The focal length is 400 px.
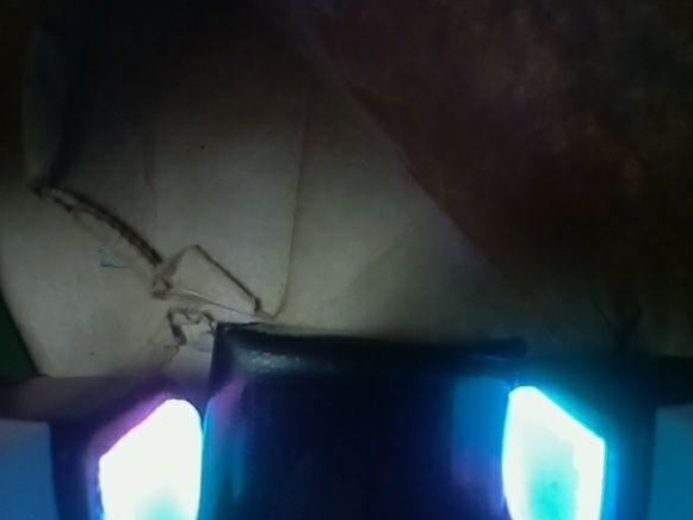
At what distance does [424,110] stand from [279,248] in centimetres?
4.1

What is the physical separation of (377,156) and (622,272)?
0.056 meters

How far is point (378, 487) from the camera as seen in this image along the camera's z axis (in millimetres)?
73

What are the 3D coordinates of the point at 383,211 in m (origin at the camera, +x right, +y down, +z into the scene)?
(0.008, -0.010, 0.082)

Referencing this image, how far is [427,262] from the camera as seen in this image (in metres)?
0.082

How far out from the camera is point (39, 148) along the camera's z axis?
7.8 centimetres

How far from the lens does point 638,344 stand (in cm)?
8.0

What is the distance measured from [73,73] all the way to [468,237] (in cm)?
9.3

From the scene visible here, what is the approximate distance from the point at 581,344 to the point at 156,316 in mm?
88

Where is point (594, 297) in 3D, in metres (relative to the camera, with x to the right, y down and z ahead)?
(0.051, 0.008, 0.080)

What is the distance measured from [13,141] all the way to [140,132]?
0.029 m

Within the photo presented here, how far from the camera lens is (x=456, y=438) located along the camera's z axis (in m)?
0.075

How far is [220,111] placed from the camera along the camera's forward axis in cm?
8.1

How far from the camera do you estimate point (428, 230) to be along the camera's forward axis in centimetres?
8.2

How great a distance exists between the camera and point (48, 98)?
7.9 cm

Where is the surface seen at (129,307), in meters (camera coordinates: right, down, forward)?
(-0.045, 0.010, 0.079)

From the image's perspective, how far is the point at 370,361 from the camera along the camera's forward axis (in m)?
0.075

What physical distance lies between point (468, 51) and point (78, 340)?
100 mm
